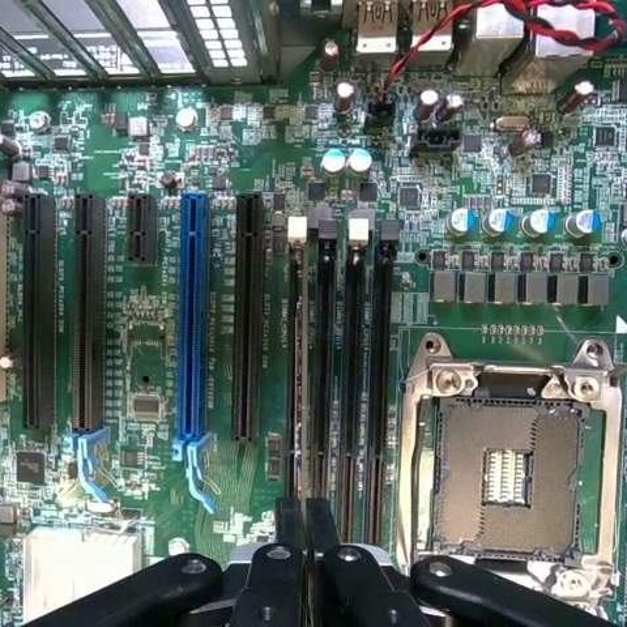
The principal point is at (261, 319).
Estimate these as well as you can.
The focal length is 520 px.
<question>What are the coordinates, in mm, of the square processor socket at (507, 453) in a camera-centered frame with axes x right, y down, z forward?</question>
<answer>(89, 49, 185)</answer>
